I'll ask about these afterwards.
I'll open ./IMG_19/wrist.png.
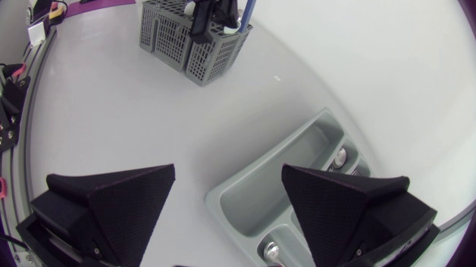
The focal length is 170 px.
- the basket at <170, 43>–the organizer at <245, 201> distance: 32 cm
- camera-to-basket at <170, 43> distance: 29 cm
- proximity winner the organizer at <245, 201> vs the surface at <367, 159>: the organizer at <245, 201>
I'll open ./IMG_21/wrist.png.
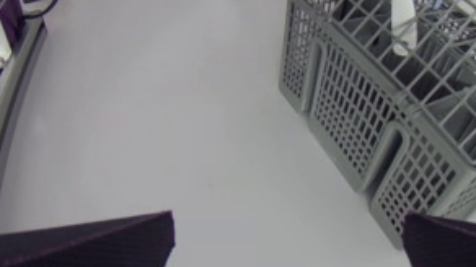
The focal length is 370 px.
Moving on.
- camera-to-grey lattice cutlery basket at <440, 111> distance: 20 cm
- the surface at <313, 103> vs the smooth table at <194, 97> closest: the surface at <313, 103>
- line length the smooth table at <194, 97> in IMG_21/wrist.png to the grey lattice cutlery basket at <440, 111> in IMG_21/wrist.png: 24 cm
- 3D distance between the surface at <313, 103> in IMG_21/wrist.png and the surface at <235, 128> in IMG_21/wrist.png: 8 cm
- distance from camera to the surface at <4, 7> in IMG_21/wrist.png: 34 cm
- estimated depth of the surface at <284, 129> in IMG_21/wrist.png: 35 cm
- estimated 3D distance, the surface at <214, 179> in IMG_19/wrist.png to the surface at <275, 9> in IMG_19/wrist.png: 80 cm
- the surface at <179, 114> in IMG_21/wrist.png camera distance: 36 cm
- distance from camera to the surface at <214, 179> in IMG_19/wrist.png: 25 cm
